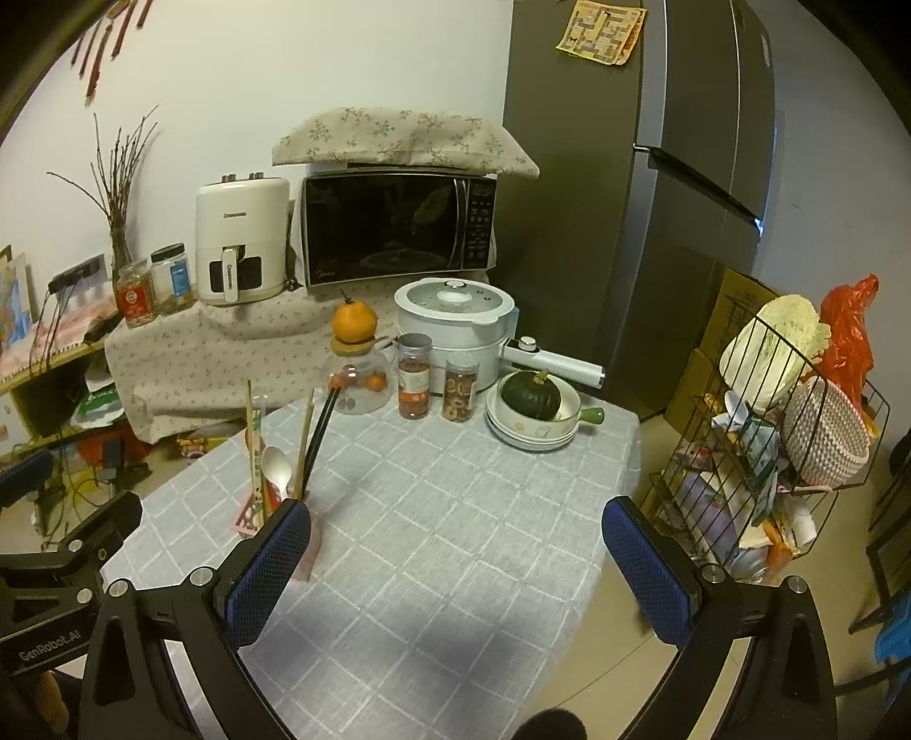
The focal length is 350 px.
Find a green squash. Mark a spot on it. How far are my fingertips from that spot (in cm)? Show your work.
Where the fingertips would meet: at (460, 496), depth ≈ 12.9 cm
Green squash: at (526, 391), depth ≈ 56.1 cm
Ahead = object depth - fingertip depth = 56.1 - 12.9 = 43.2 cm
Right of the fingertips ≈ 11.1 cm
Down from the fingertips ≈ -5.0 cm
Distance = √(ahead² + right² + down²) = √(43.2² + 11.1² + (-5.0)²) = 44.9 cm
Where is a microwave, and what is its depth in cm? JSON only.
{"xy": [368, 222], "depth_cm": 65.7}
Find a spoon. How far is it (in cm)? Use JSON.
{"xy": [277, 466], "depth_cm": 35.4}
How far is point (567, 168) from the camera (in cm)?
72.7
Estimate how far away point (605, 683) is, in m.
0.450
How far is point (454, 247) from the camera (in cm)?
77.6
